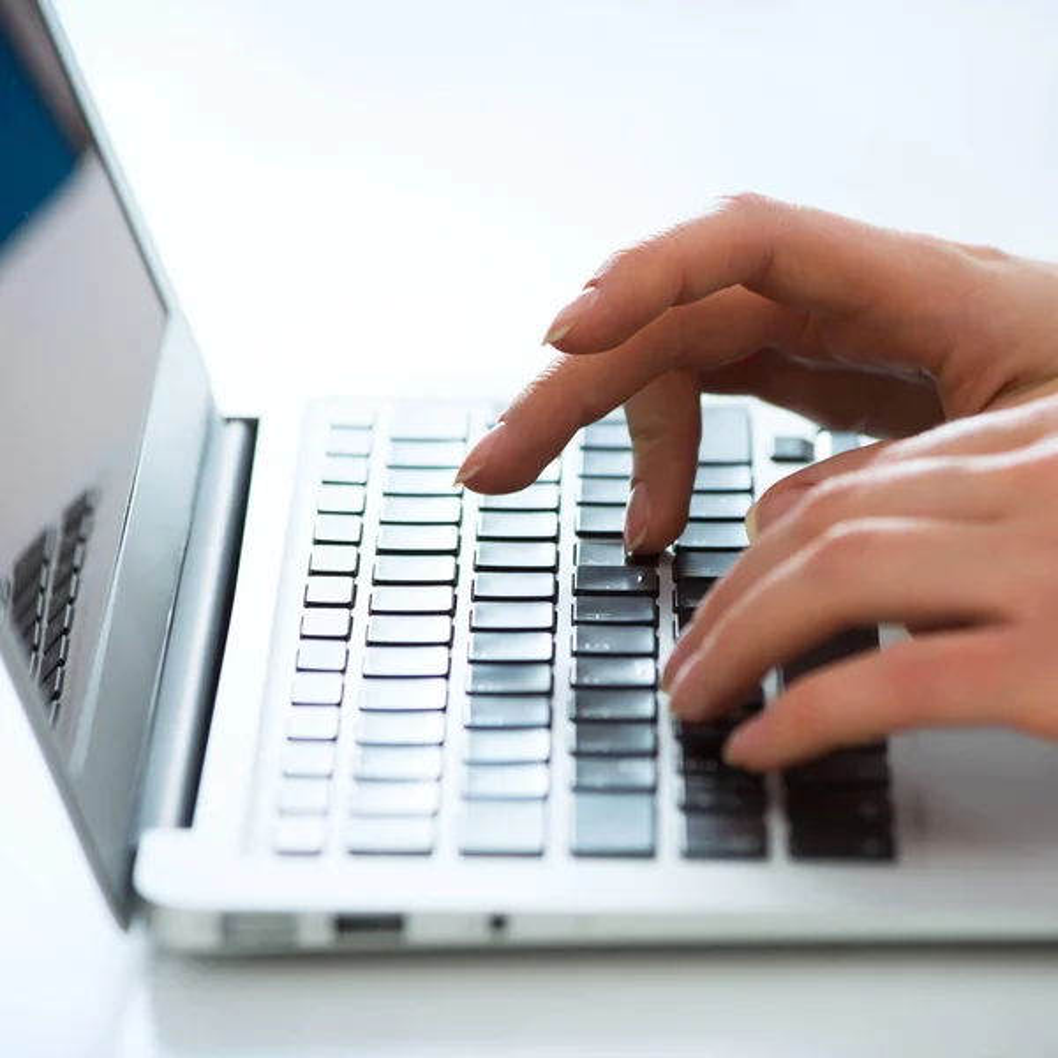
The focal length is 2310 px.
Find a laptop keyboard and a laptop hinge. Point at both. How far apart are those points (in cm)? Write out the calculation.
Laptop keyboard: pixel (531, 667), depth ~ 41.7 cm
Laptop hinge: pixel (198, 632), depth ~ 43.3 cm
Offset in the image plane ~ 6.3 cm
Depth offset = 43.3 - 41.7 = 1.6 cm
Total distance = sqrt(offset in the image plane**2 + depth offset**2) = sqrt(6.3**2 + 1.6**2) = 6.5 cm
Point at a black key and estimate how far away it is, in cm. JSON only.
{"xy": [401, 729], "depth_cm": 40.5}
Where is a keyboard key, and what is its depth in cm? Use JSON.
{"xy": [397, 762], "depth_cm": 40.0}
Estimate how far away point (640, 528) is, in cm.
43.6
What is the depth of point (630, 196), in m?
0.553
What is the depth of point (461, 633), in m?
0.424
